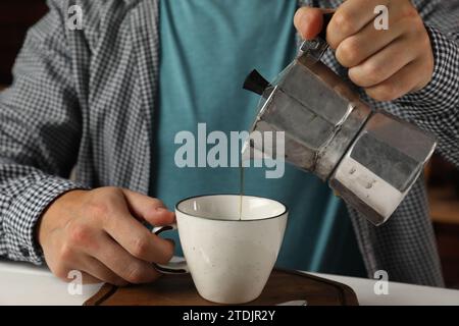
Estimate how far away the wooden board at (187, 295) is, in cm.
61.9
